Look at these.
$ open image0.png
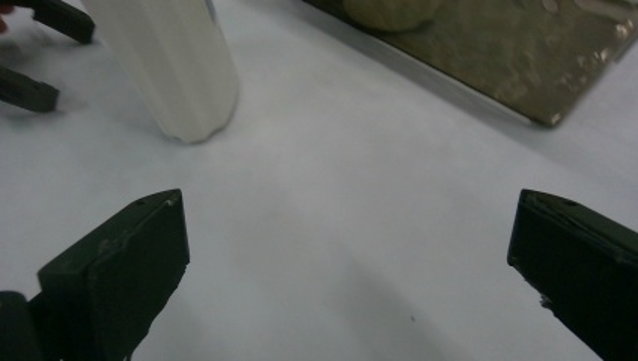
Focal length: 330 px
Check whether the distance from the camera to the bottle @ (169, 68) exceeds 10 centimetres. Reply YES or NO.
YES.
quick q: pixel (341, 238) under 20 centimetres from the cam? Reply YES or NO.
YES.
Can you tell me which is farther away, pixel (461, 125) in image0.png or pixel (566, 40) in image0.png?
Pixel (461, 125) in image0.png.
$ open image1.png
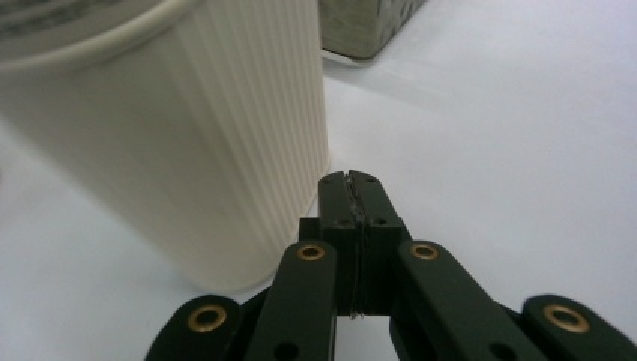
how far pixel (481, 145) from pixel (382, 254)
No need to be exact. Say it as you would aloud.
Thirteen centimetres.
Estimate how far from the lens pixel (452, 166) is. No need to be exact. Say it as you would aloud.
Seventeen centimetres.
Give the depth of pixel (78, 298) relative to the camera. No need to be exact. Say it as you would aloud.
Fifteen centimetres.
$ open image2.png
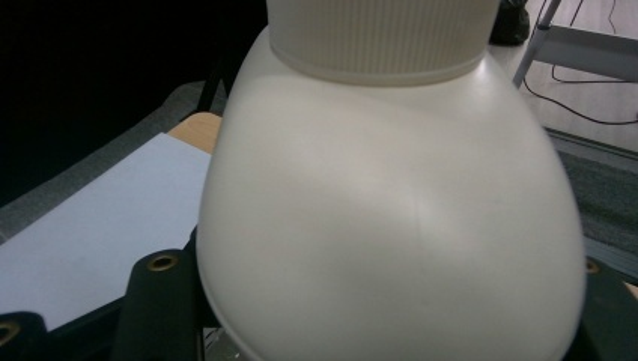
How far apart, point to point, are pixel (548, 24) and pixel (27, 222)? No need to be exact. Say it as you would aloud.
Two hundred five centimetres.
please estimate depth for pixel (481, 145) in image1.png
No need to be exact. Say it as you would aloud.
Seventeen centimetres.
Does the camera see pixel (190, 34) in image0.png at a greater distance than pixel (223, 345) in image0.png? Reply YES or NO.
YES.
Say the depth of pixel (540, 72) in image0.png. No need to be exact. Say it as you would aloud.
Eighteen centimetres.
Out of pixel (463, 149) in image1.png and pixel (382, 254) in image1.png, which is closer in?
Pixel (382, 254) in image1.png.
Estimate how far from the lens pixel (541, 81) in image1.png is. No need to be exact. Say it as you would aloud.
Twenty centimetres.
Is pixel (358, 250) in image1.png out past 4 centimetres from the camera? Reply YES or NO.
YES.
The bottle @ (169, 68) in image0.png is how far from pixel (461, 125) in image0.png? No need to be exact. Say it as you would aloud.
Seventeen centimetres.
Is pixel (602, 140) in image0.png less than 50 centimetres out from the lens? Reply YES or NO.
YES.
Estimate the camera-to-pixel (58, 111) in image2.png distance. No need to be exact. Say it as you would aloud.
One hundred sixteen centimetres.
